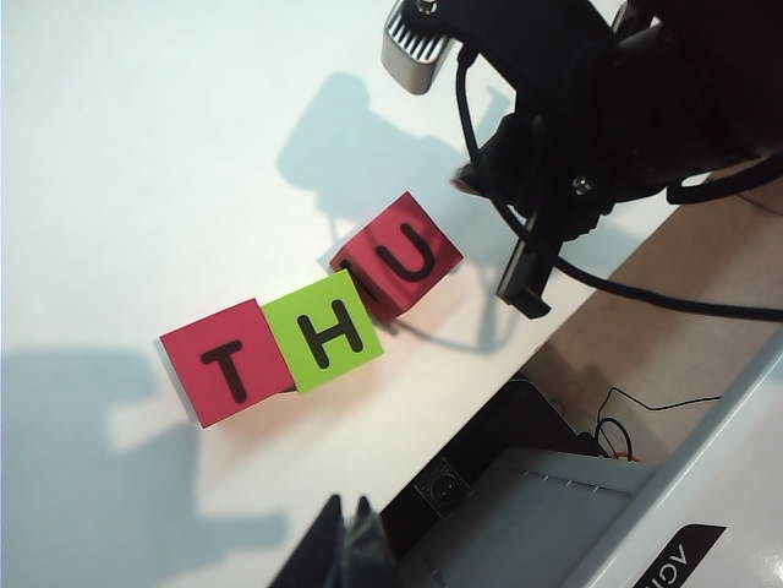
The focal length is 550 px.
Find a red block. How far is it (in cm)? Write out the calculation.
Position in the image: (400, 254)
Edge pixels: (367, 225), (425, 293)
Apparent size = √((425 - 367)² + (293 - 225)²) = 89 px
Real size ≈ 5.0 cm
Depth = focal length · real size / apparent size = 550 · 5.0 / 89 = 30.9 cm
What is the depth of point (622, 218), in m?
0.41
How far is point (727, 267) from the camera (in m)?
1.36
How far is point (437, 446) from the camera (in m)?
0.35
